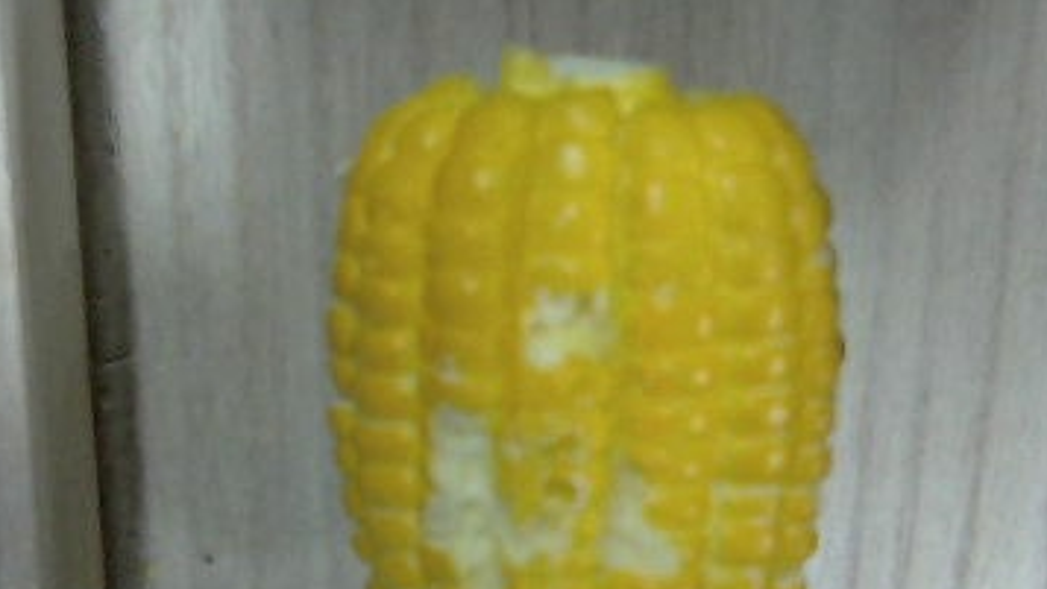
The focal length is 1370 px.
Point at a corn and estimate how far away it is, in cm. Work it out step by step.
Position in the image: (588, 312)
Opposite edges: (344, 479), (819, 479)
Size in the image = 819 - 344 = 475 px
True size: about 4.2 cm
Depth = focal length * true size / size in the image = 1370 * 4.2 / 475 = 12.1 cm
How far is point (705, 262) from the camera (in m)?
0.112
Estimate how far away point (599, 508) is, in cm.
11.4
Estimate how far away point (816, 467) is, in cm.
12.1
